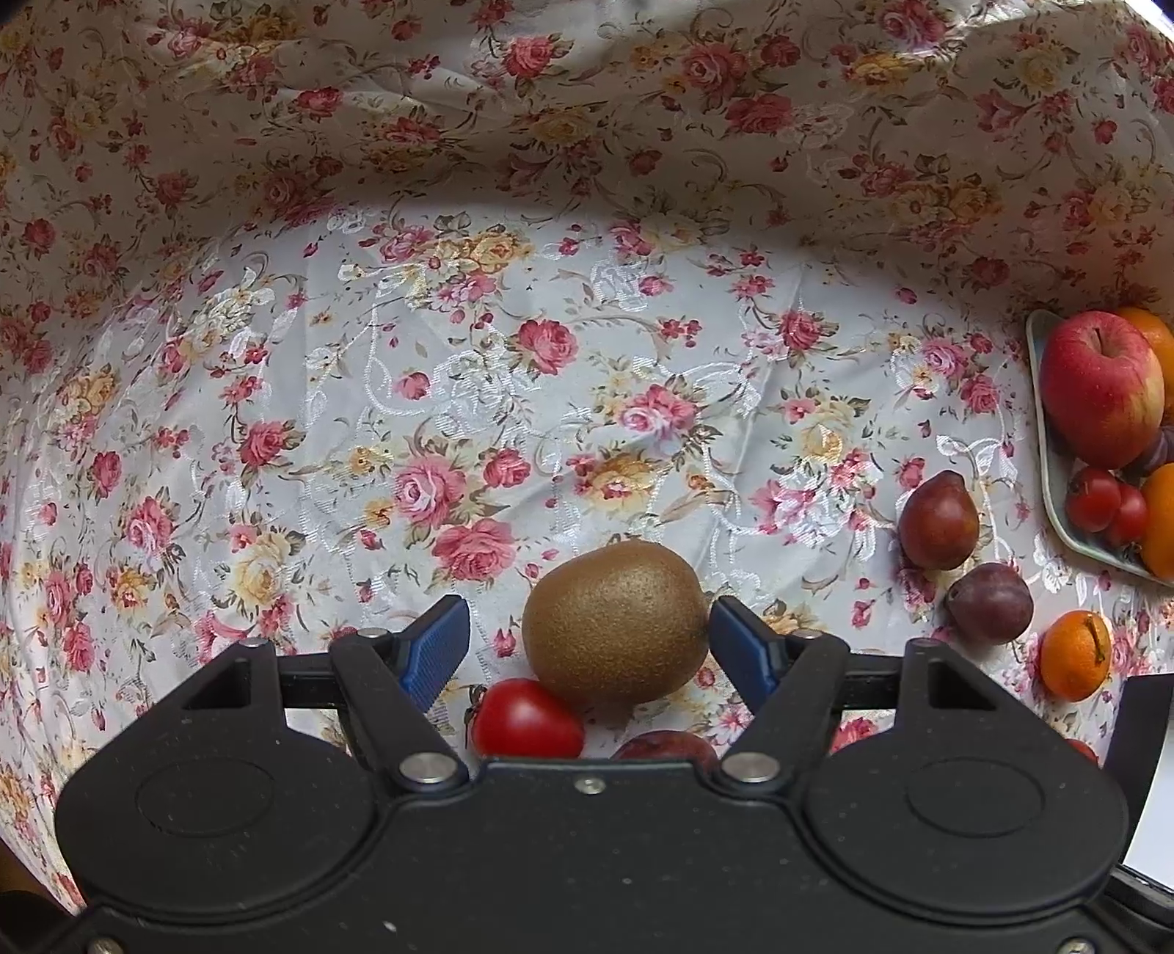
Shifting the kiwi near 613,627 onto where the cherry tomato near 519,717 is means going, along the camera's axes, 1.1 inches left, 1.2 inches down and 0.3 inches forward.
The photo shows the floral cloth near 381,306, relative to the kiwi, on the left.
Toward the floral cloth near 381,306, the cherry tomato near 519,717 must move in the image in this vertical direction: up.
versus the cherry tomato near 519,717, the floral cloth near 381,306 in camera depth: farther
